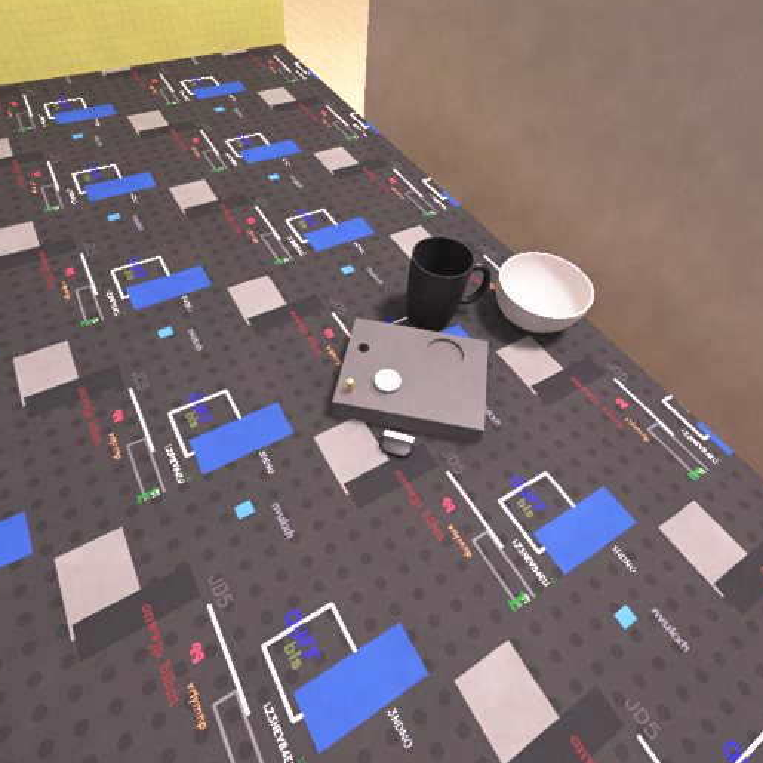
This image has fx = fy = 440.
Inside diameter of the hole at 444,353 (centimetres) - 4.4 cm
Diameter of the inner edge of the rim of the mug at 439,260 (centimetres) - 6.7 cm
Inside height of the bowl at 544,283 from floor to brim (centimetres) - 5.2 cm
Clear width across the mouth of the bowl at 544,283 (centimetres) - 11.0 cm
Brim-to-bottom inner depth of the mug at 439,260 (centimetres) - 8.8 cm
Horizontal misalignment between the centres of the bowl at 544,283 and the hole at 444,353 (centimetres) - 15.7 cm
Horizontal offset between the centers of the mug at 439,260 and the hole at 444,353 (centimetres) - 8.7 cm
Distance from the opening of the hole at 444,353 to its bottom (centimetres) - 0.5 cm
